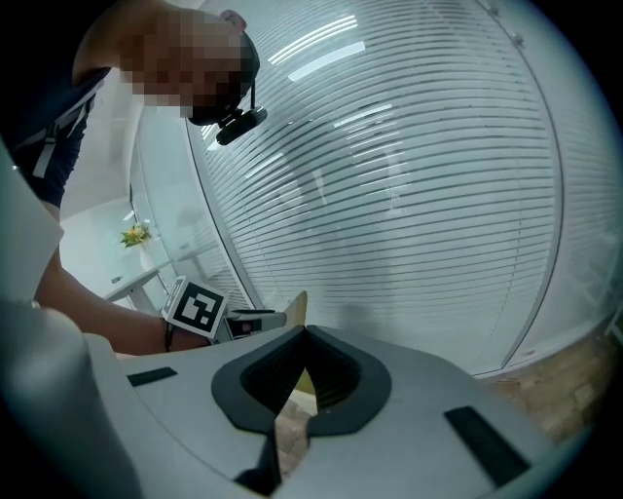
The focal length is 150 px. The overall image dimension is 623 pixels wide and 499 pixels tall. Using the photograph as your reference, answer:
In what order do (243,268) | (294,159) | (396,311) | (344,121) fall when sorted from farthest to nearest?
(243,268), (396,311), (294,159), (344,121)

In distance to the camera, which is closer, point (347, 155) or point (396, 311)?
point (347, 155)

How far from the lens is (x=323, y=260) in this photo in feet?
1.28

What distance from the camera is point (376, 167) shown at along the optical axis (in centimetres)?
24.6

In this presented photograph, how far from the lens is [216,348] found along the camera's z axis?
6.3 cm

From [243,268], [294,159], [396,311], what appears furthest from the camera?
[243,268]

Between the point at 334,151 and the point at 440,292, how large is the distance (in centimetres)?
41.4

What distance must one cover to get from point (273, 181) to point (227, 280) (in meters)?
0.49

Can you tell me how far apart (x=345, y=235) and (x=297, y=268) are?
7.18 inches

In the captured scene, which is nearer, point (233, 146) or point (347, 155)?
point (347, 155)

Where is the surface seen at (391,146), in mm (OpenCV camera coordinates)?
(143, -186, 217)

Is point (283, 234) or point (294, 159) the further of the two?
point (283, 234)

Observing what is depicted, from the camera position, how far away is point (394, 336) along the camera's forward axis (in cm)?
39.9

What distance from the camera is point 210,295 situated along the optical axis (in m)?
0.18

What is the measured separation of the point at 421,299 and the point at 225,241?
0.64 m

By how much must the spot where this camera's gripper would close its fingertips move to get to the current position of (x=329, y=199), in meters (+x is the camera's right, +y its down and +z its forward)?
(0.043, -0.162, 0.206)

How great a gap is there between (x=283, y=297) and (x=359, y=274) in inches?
11.31

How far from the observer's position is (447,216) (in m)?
0.23

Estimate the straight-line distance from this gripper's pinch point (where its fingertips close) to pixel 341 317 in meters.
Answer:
0.39

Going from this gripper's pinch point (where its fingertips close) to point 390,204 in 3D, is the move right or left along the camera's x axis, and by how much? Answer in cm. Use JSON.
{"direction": "right", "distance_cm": 16.1}

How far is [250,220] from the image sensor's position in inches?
16.81

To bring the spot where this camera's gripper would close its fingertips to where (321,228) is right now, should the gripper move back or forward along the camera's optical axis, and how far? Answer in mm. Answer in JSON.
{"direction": "forward", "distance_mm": 245}

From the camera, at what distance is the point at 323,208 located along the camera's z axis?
327 mm

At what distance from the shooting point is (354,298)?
1.313 ft

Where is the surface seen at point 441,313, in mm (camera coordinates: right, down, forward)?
(354, 177, 310)

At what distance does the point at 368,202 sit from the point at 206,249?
65.3cm

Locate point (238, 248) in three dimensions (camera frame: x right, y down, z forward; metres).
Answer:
(-0.268, -0.004, 0.499)
